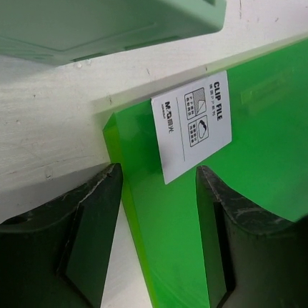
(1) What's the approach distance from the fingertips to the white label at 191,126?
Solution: about 1.3 in
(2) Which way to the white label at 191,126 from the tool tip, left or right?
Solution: right
